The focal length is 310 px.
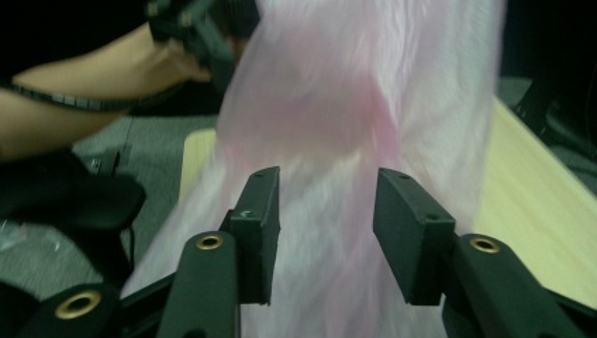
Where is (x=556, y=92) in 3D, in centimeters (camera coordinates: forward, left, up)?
(135.5, -115.4, 34.2)

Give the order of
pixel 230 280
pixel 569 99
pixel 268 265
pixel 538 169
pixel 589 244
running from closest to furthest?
pixel 230 280 → pixel 268 265 → pixel 589 244 → pixel 538 169 → pixel 569 99

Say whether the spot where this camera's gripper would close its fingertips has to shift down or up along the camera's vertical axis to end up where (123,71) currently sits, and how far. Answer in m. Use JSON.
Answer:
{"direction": "up", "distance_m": 0.114}

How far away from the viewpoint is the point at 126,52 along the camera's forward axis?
32.7 centimetres

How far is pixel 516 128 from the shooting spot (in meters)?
0.545

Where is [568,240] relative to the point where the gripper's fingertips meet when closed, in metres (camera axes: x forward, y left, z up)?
(0.289, -0.348, -0.088)

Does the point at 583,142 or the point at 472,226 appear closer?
the point at 472,226

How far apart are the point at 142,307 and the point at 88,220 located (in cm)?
45.3

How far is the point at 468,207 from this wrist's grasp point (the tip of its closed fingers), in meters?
0.404

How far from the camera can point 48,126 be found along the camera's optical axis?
36.6cm

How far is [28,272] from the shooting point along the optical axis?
110.9cm

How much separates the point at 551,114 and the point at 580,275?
4.627ft

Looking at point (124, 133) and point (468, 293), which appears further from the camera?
point (124, 133)

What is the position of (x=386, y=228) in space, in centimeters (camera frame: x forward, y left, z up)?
(9.6, -2.8, -1.9)

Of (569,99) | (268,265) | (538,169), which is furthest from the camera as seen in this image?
(569,99)

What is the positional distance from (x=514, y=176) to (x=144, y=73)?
53.7 centimetres

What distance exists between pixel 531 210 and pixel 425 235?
473mm

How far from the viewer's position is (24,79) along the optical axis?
348 mm

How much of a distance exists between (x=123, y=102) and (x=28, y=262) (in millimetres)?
1193

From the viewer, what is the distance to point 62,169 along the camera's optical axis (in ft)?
1.571

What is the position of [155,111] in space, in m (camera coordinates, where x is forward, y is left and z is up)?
(1.334, 0.623, 0.249)

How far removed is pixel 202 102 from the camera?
1.346 metres

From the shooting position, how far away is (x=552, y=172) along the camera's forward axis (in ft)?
1.568

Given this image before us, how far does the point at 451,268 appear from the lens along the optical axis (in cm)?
6.9

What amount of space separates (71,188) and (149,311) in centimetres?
49.9

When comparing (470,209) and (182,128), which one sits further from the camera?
(182,128)

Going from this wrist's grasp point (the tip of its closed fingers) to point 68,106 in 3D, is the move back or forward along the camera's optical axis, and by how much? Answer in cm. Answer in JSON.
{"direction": "forward", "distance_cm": 23.8}
